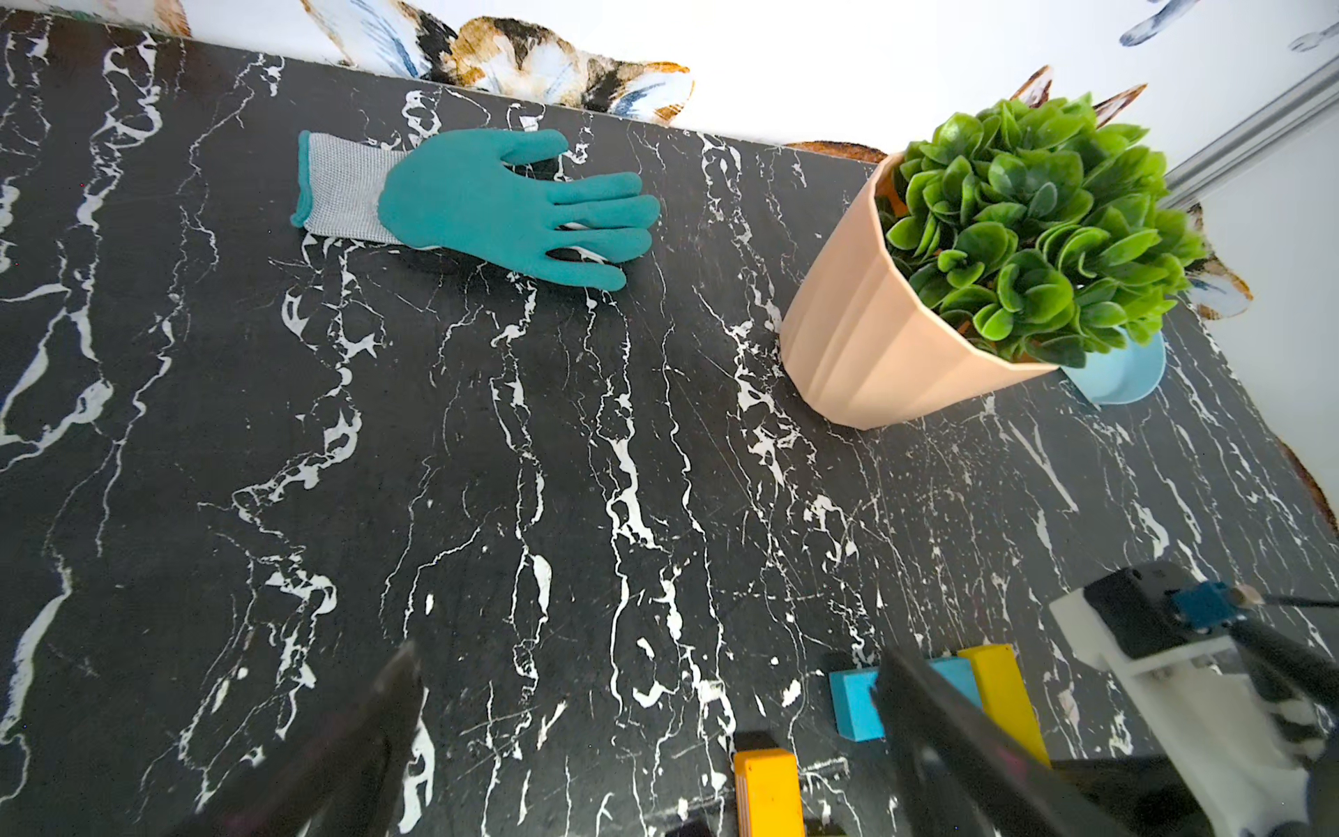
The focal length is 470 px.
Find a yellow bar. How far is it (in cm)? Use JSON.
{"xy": [764, 768], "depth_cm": 22.7}
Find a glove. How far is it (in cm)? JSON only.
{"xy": [434, 196], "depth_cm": 28.6}
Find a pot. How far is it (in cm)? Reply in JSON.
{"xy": [876, 361], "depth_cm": 25.7}
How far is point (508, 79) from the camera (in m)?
0.390
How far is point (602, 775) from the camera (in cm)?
22.0
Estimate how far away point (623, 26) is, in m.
0.371
